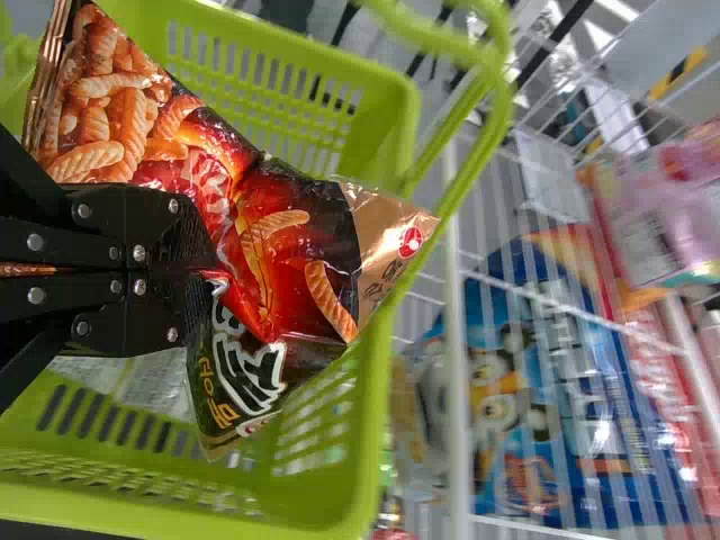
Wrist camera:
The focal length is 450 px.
Operator: Which of the surface at [147, 276] and the surface at [627, 483] is at the front, depth-wise? Format: JSON
Robot: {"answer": "surface at [147, 276]"}
Operator: Which of the surface at [686, 500] and the surface at [115, 273] is at the front, depth-wise? Format: JSON
Robot: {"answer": "surface at [115, 273]"}
Operator: Along the viewing direction, how far away is the surface at [680, 303], in cm? Format: JSON
Robot: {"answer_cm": 41.6}
Operator: How far off is the surface at [604, 226] from whoever took this picture, in cm? Format: JSON
Robot: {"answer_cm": 40.6}
Operator: What distance separates the surface at [606, 219] from the camera, in cm? Format: JSON
Robot: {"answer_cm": 40.2}
